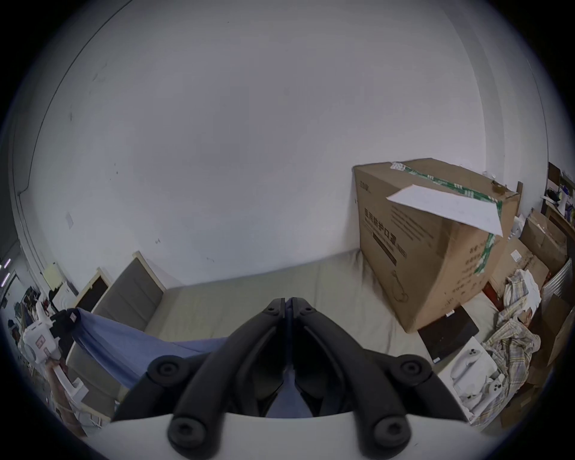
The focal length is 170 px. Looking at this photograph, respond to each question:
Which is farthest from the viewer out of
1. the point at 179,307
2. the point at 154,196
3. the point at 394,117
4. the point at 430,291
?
the point at 179,307

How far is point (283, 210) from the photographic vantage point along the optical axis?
871mm

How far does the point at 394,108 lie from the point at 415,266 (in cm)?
77.3

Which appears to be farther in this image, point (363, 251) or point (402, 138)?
point (363, 251)

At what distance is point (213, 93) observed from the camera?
56.8cm

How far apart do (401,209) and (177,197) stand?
1.034 metres

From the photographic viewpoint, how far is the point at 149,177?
2.385 feet

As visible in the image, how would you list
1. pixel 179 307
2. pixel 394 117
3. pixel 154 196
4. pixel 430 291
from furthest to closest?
pixel 179 307
pixel 154 196
pixel 394 117
pixel 430 291

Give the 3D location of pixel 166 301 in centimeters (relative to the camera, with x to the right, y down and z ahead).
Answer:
(-89.5, 52.1, 97.6)

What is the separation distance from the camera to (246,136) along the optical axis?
0.687 meters

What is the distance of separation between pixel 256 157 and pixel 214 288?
0.833 metres

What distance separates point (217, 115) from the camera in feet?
2.046

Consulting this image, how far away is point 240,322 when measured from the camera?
0.734 metres

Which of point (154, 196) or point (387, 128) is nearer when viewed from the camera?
point (387, 128)

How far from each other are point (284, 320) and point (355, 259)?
93.5 centimetres

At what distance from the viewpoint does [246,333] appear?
6.8cm

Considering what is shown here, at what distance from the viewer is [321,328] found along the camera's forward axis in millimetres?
71

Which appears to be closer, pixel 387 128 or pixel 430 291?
pixel 430 291

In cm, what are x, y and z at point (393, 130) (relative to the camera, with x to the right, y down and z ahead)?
(54.6, -51.6, 67.2)

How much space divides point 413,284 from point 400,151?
69.5 cm

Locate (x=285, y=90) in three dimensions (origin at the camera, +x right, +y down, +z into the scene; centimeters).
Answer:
(-1.0, -62.0, 58.7)

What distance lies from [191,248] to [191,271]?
205 millimetres

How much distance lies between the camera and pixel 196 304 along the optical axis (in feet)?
2.967
